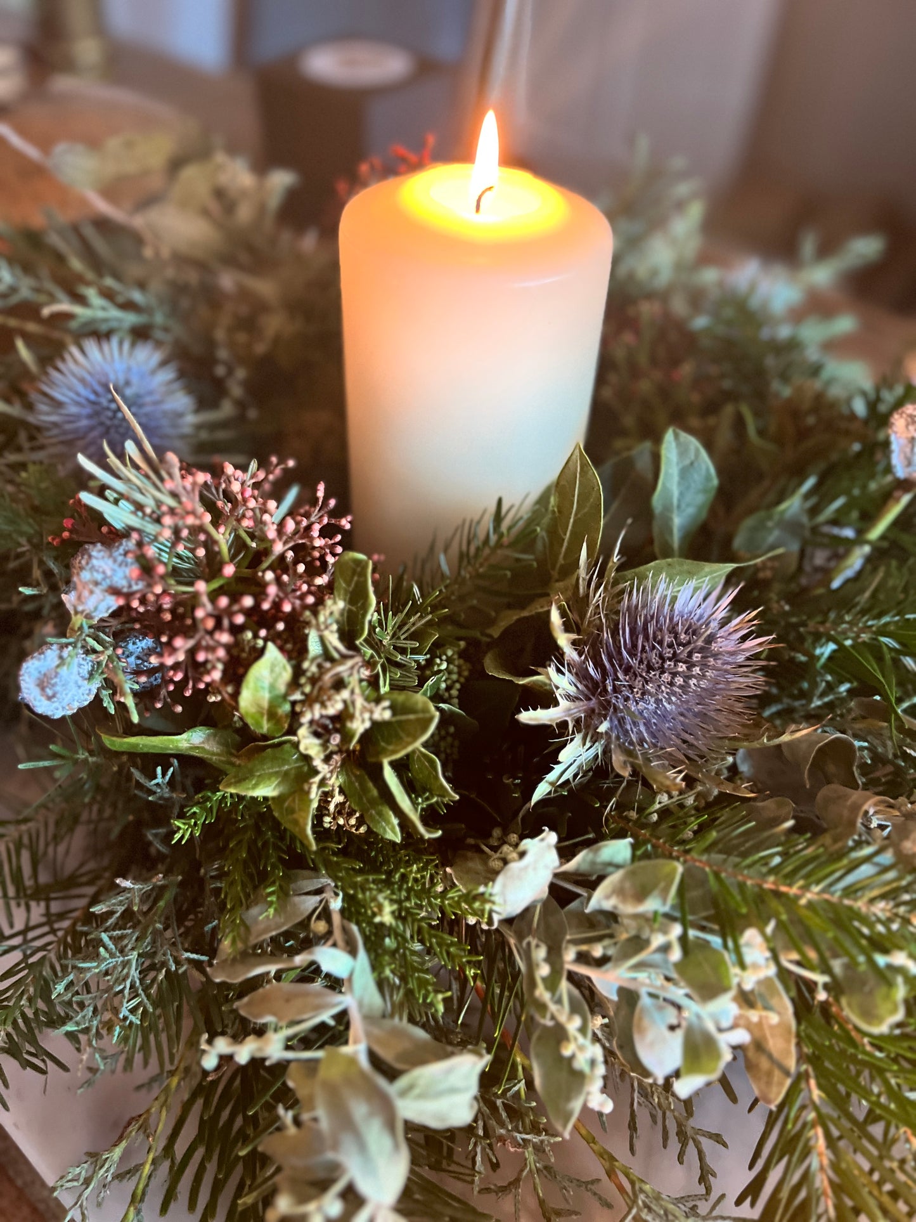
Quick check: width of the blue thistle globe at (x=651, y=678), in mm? 46 mm
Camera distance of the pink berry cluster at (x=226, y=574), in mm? 272 mm
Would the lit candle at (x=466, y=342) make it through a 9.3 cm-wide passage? yep
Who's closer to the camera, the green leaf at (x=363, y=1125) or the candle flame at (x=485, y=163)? the green leaf
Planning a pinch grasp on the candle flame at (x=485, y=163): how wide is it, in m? 0.006 m
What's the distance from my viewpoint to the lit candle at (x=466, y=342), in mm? 321 mm
